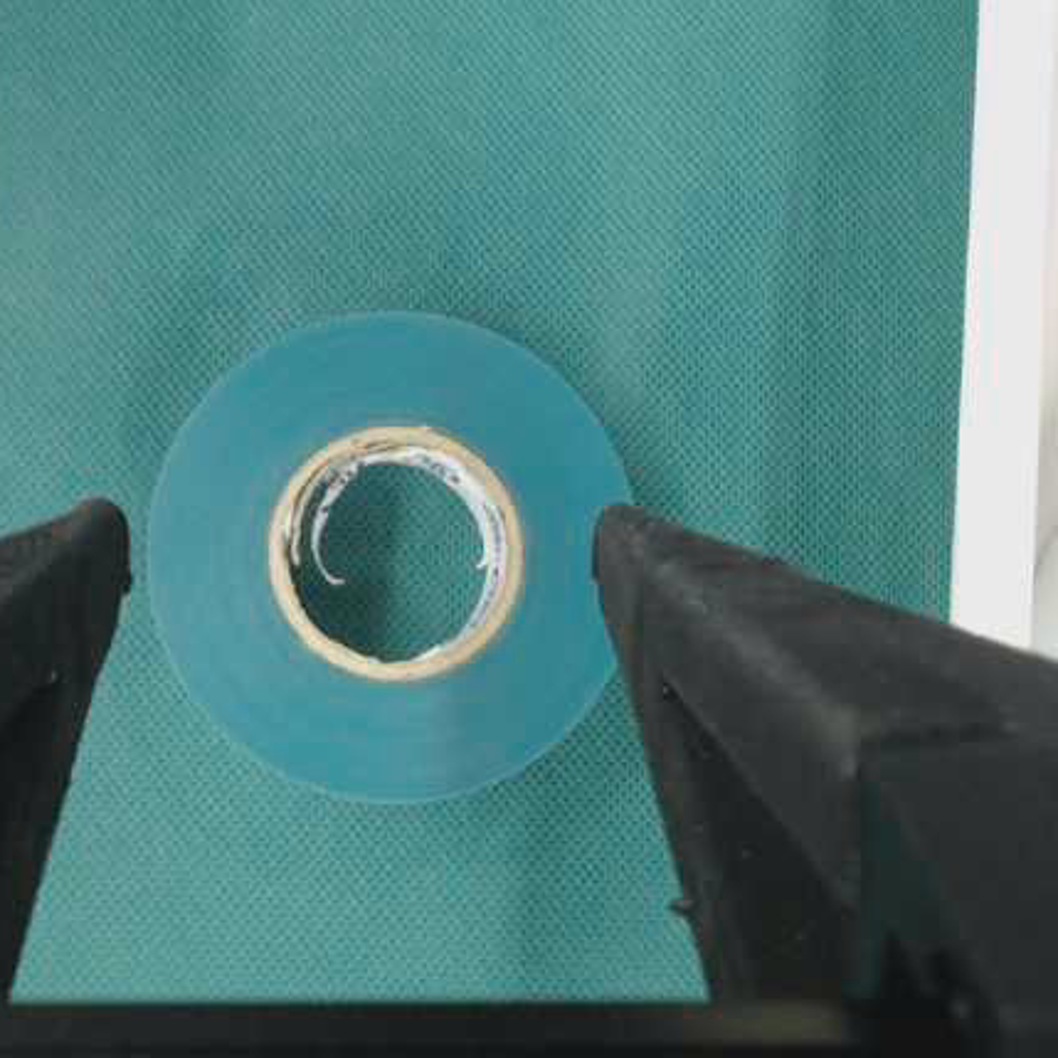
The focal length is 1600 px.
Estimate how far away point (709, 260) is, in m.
0.259
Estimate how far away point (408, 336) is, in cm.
23.6
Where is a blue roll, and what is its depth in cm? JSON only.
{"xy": [432, 393], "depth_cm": 23.5}
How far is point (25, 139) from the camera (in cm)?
25.2
